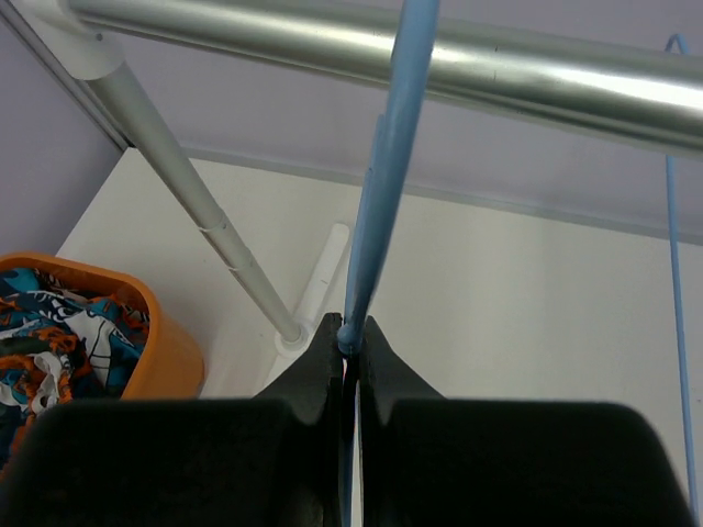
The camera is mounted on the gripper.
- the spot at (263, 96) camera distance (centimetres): 61.0
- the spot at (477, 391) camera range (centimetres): 52.7
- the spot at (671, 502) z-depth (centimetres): 2.9
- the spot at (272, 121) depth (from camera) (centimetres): 65.3
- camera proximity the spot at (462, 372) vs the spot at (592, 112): spot at (592, 112)
